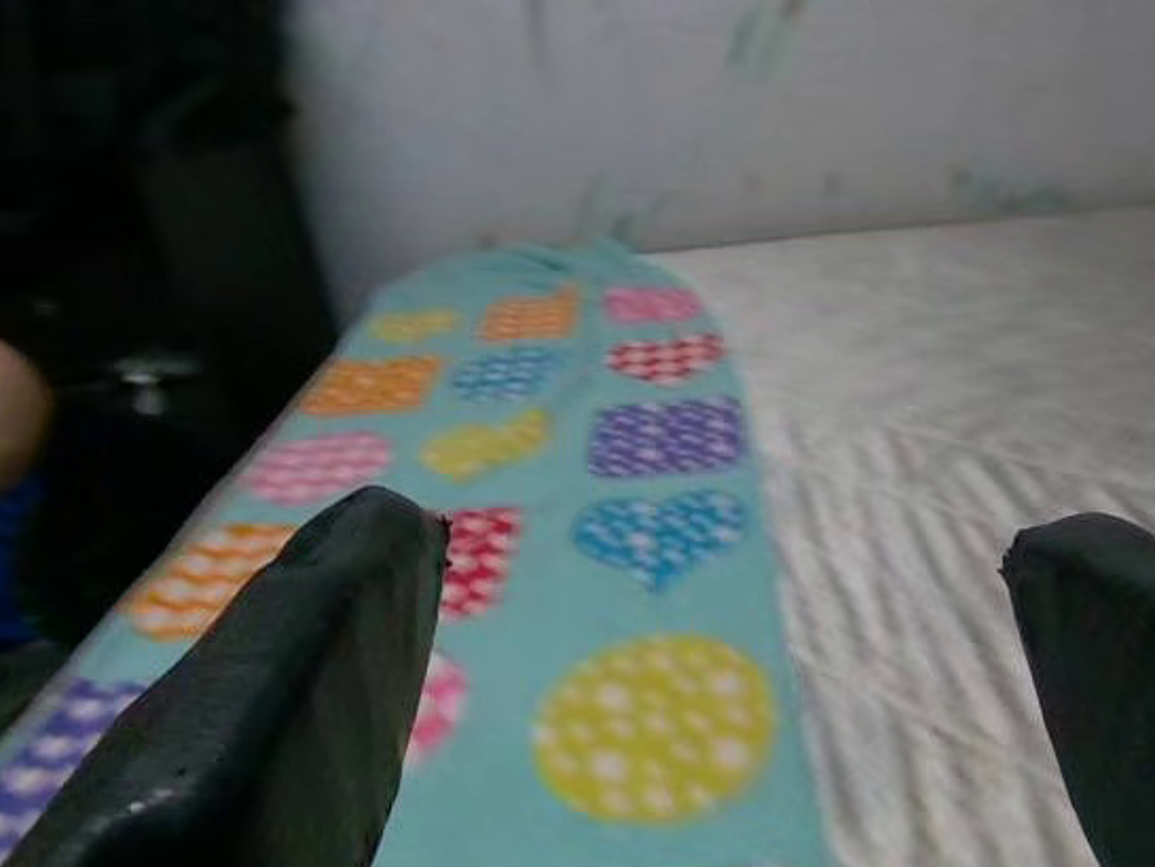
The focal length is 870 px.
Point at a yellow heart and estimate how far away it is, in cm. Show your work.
Position in the image: (474, 449)
Opposite edges: (427, 467), (549, 419)
Span in the image = sqrt((549 - 427)^2 + (467 - 419)^2) = 131 px
Actual span ≈ 12.1 cm
Distance from the camera = focal length * actual span / span in the image = 870 * 12.1 / 131 = 80.4 cm
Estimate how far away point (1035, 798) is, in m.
0.398
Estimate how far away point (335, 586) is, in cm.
7.1
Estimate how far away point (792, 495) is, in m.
0.649
